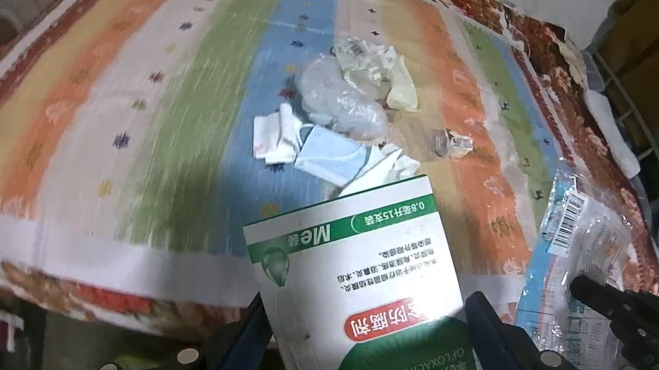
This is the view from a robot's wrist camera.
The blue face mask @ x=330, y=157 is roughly 7.4cm across.
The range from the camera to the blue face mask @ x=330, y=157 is 34.7cm.
